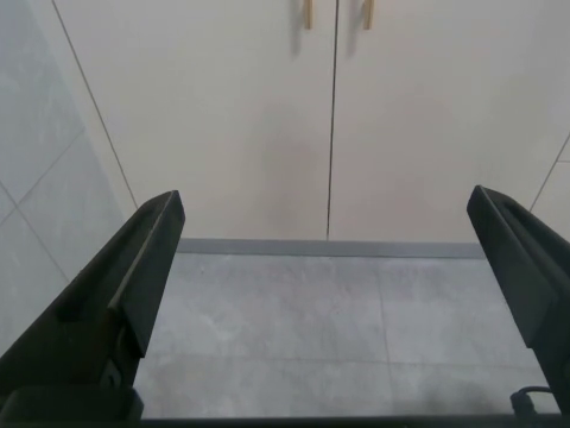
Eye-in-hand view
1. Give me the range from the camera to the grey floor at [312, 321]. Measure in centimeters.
About 87.5 centimeters from the camera.
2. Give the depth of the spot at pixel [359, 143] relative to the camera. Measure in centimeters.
Approximately 70.3 centimeters.
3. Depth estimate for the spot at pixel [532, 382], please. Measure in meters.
Somewhere near 0.751 meters.
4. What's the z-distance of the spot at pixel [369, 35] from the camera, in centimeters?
I'd say 56.8 centimeters.
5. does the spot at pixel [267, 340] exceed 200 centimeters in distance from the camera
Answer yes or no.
No
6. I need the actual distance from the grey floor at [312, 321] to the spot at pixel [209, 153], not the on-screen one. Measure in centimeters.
43.3 centimeters
